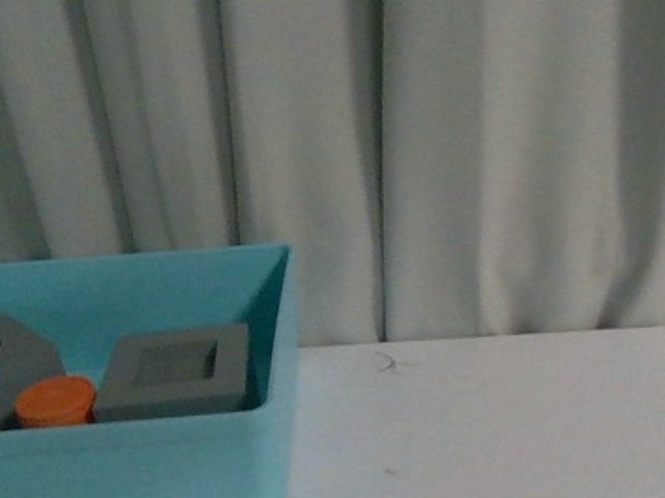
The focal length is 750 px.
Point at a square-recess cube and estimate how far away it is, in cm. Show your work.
Location: (182, 371)
Edge pixels: (104, 380), (247, 366)
Size in pixels = √((247 − 104)² + (380 − 366)²) = 144 px
True size ≈ 8.9 cm
Distance = focal length × true size ÷ size in pixels = 750 × 8.9 ÷ 144 = 46.4 cm
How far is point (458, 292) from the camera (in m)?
0.635
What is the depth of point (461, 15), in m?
0.504
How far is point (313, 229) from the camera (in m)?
0.597
